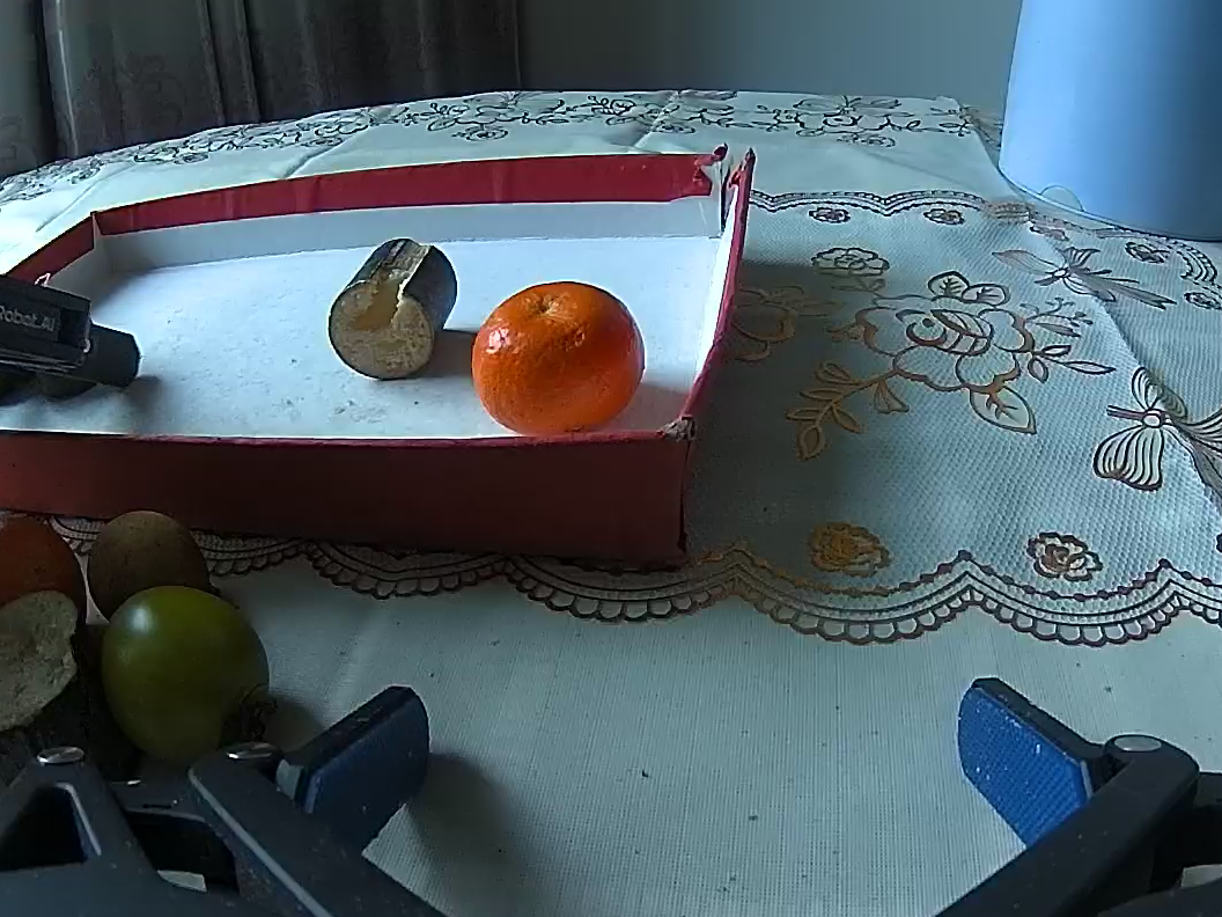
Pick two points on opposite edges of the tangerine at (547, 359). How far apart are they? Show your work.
True span ≈ 4.4 cm
Endpoints: (473, 369), (642, 347)
Span in the image = √((642 - 473)² + (369 - 347)²) = 170 px
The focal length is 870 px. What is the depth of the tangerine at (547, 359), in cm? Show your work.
Depth = focal length · true span / span in the image = 870 · 4.4 / 170 = 22.5 cm
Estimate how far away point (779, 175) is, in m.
0.42
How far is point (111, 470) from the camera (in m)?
0.18
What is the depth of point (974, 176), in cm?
42.7
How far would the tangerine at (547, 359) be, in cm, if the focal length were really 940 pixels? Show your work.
Depth = focal length · true span / span in the image = 940 · 4.4 / 170 = 24.3 cm
